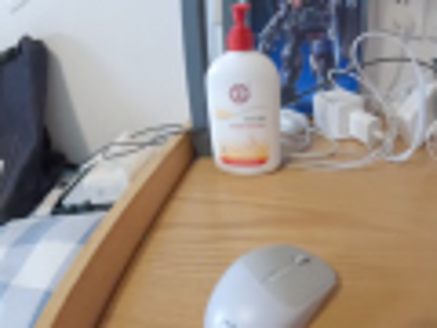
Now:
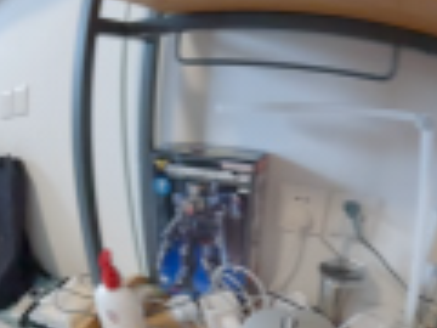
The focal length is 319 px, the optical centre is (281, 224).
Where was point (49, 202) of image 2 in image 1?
[78, 69]
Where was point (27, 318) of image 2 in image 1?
[61, 206]
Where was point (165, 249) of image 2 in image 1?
hidden
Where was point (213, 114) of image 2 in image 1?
out of view
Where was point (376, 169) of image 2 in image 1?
out of view
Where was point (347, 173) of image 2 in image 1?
out of view
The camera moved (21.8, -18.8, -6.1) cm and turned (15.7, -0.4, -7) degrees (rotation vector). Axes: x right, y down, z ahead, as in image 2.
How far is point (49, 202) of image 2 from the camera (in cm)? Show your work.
Same point in image 1: (78, 69)
Lens distortion: too large to triangulate
Depth ≈ 71.6 cm
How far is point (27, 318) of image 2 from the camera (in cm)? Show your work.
Same point in image 1: (61, 206)
Lens distortion: too large to triangulate
Depth ≈ 59.7 cm
